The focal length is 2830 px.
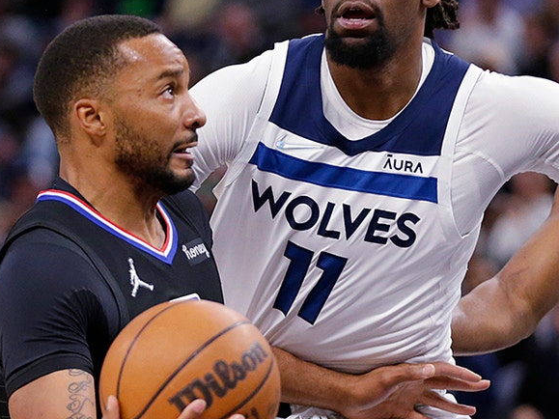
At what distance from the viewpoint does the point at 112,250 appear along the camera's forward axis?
292 inches

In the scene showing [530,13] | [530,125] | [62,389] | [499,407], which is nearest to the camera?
[62,389]

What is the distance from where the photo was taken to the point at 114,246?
745 centimetres

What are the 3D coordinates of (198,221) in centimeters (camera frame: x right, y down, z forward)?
(-24, 4, 839)

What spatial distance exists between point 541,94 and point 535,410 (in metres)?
8.99

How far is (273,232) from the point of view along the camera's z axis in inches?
350

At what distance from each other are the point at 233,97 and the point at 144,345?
238cm

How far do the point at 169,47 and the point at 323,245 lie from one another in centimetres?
125

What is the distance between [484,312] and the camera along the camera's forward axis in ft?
32.4

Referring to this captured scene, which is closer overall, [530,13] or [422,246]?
[422,246]

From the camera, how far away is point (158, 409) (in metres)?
6.34

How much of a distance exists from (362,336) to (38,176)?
675 inches

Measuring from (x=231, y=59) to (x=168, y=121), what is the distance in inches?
699

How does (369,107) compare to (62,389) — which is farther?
(369,107)

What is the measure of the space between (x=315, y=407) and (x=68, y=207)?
1759 mm

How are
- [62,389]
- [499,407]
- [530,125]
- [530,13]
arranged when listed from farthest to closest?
[530,13] → [499,407] → [530,125] → [62,389]

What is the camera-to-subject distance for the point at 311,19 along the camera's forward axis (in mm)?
24973

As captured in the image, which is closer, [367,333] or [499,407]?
[367,333]

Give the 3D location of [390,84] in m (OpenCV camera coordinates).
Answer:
(0.35, -0.39, 8.91)

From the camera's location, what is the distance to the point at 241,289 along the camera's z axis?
907 cm

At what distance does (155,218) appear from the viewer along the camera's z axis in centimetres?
803

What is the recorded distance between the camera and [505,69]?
21.2 m

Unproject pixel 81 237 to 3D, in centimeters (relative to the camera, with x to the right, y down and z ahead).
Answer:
(-51, 7, 736)
